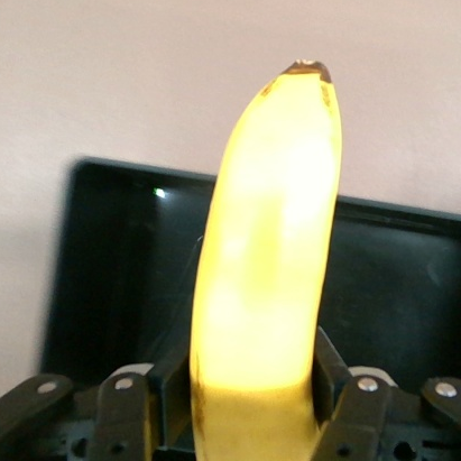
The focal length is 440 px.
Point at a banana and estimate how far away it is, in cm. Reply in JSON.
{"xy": [265, 247], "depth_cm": 11.4}
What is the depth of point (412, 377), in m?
0.366
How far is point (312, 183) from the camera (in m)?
0.117
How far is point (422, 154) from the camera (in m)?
0.369
